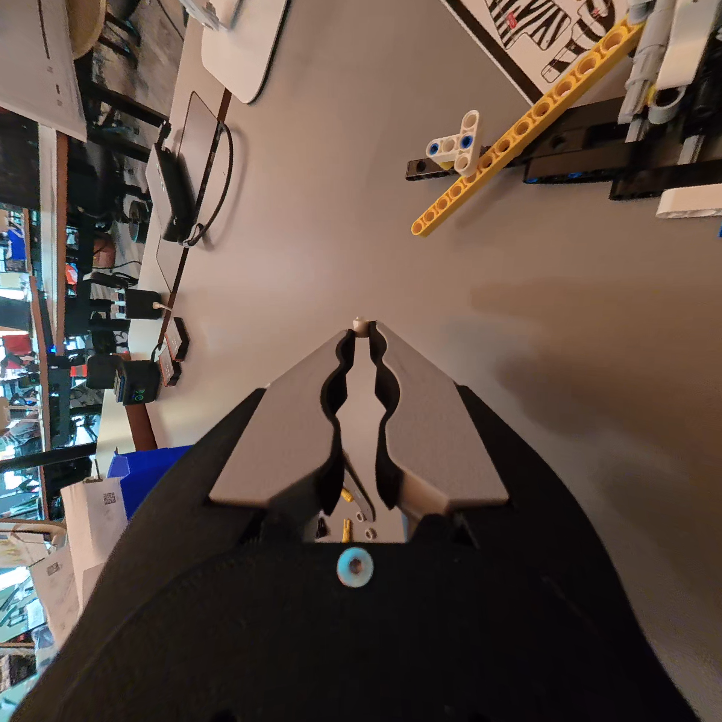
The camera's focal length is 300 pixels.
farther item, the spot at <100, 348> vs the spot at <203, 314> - The spot at <100, 348>.
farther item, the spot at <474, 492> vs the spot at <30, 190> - The spot at <30, 190>.
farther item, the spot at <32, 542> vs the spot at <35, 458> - The spot at <35, 458>.
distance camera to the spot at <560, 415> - 0.14 metres.
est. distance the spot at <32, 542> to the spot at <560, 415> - 1.21 metres.
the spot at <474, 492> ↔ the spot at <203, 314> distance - 0.42 metres.
